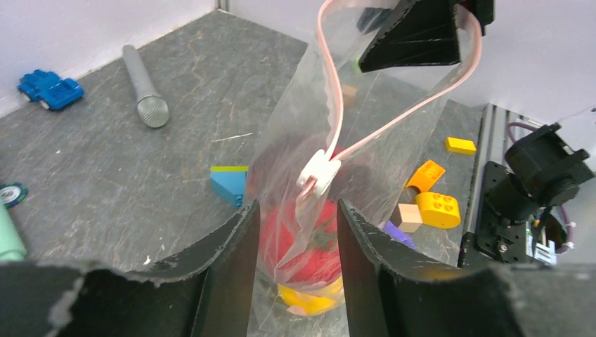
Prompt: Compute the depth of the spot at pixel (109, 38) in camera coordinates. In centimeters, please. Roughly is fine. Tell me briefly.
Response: Approximately 59cm.

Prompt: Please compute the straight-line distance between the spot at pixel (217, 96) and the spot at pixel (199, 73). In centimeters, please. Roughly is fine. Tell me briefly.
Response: About 8cm, straight-line.

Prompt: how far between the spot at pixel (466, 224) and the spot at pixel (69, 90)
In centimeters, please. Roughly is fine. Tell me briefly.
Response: Roughly 67cm in a straight line.

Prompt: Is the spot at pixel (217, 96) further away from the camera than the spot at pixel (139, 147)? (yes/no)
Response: yes

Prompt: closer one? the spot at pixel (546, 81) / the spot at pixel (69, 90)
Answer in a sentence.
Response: The spot at pixel (69, 90) is the nearer one.

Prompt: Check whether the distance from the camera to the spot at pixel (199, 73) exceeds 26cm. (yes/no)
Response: yes

